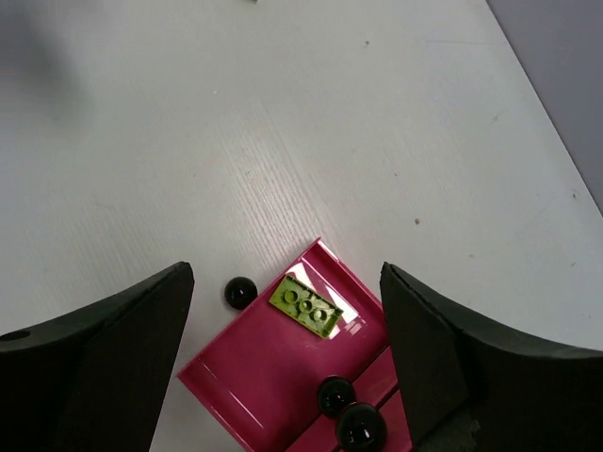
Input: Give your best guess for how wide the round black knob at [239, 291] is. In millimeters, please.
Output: Roughly 29 millimeters.
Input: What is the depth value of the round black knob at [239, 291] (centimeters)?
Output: Roughly 33.2 centimeters.
